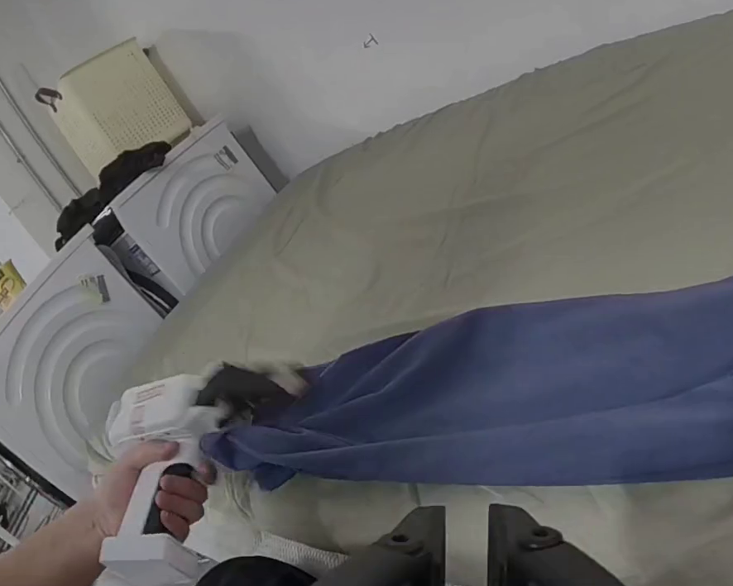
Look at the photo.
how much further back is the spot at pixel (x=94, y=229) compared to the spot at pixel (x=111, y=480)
83.9 cm
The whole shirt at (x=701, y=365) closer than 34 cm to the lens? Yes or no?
yes
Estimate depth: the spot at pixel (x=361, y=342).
51.6 cm
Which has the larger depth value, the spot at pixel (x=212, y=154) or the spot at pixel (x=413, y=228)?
the spot at pixel (x=212, y=154)
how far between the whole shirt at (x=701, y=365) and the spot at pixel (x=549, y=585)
23.2 cm
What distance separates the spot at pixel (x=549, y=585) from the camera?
6.6 cm
